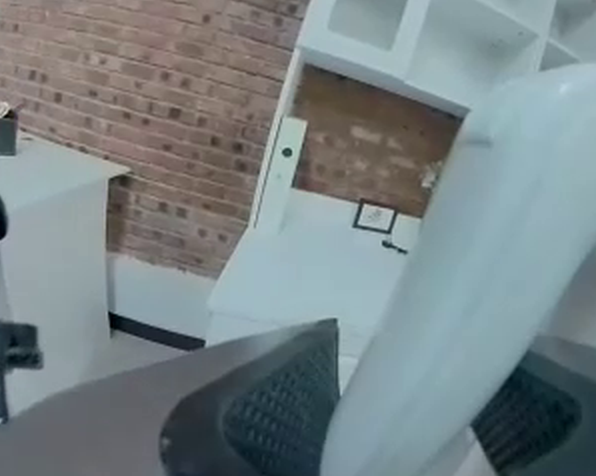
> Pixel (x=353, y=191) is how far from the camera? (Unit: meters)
about 1.154 meters
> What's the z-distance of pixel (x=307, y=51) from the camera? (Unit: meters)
about 0.713 meters
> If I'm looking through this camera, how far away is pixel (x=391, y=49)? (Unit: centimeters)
about 65.7 centimeters
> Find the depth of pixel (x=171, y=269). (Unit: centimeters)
about 134.0 centimeters
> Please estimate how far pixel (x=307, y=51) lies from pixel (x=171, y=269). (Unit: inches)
about 40.8 inches
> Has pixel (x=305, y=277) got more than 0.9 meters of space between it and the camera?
no
